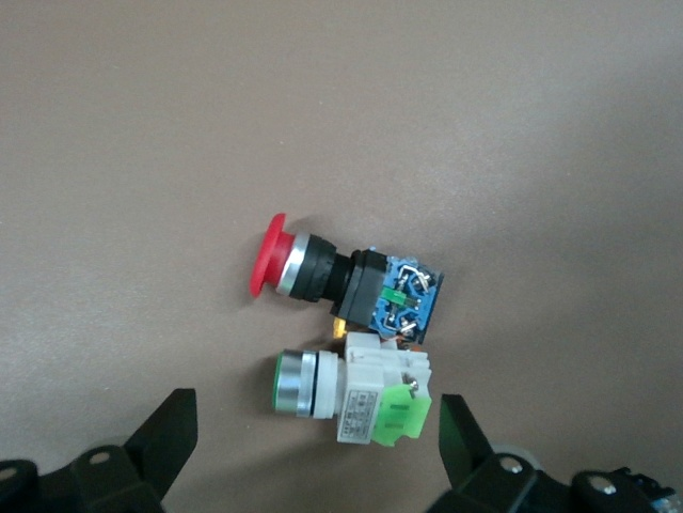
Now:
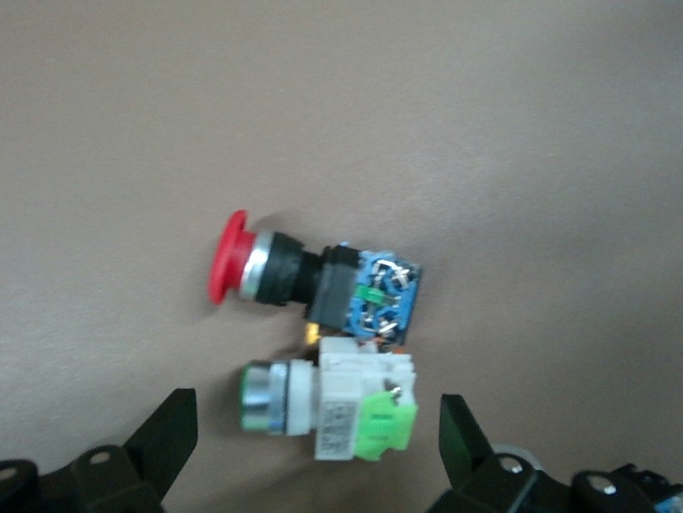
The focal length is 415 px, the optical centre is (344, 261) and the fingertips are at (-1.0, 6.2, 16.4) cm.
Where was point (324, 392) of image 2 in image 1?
[349, 381]
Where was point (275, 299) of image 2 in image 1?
[308, 296]
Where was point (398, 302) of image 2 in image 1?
[419, 305]
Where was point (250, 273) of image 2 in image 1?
[287, 271]
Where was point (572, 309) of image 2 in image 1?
[580, 320]
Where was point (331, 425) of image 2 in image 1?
[353, 411]
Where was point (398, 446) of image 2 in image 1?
[412, 434]
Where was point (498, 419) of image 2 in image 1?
[504, 418]
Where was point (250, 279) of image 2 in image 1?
[287, 277]
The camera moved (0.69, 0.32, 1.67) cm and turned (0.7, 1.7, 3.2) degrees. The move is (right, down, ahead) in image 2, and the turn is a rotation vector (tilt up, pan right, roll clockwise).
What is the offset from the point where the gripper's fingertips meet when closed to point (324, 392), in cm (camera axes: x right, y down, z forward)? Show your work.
In image 1: (349, 381)
Lens distortion: small
Without the rotation = (349, 381) rotated by (-0.7, -1.7, -3.2) degrees = (344, 386)
Parallax in x = 344 − 324 = 20 px
Pixels from centre = 344 − 344 = 0 px
Depth = (focal length × move right − pixels from centre × move ahead) / parallax = (415 × 0.69 − 0 × 1.67) / 20 = (286.35 − 0) / 20 = 286.35 / 20 = 14.3 cm
Right of the camera = (x − centre x) × depth / focal length = (324 − 344) × 14.3 / 415 = -0.7 cm
Down from the camera = (y − centre y) × depth / focal length = (392 − 261) × 14.3 / 415 = 4.5 cm
From the fingertips = (right, down, depth) − fingertips = (-0.7, 4.5, 14.3) − (-1.0, 6.2, 16.4) = (0.3, -1.7, -2.1) cm
Between the fingers? no
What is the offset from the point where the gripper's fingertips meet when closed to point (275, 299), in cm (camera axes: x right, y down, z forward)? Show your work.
In image 1: (308, 296)
Lens distortion: small
Without the rotation = (308, 296) rotated by (-0.7, -1.7, -3.2) degrees = (298, 304)
Parallax in x = 298 − 275 = 23 px
Pixels from centre = 298 − 344 = -46 px
Depth = (focal length × move right − pixels from centre × move ahead) / parallax = (415 × 0.69 − (-46) × 1.67) / 23 = (286.35 − (-76.82)) / 23 = 363.17 / 23 = 15.8 cm
Right of the camera = (x − centre x) × depth / focal length = (275 − 344) × 15.8 / 415 = -2.6 cm
Down from the camera = (y − centre y) × depth / focal length = (299 − 261) × 15.8 / 415 = 1.4 cm
From the fingertips = (right, down, depth) − fingertips = (-2.6, 1.4, 15.8) − (-1.0, 6.2, 16.4) = (-1.6, -4.8, -0.6) cm
Between the fingers? no
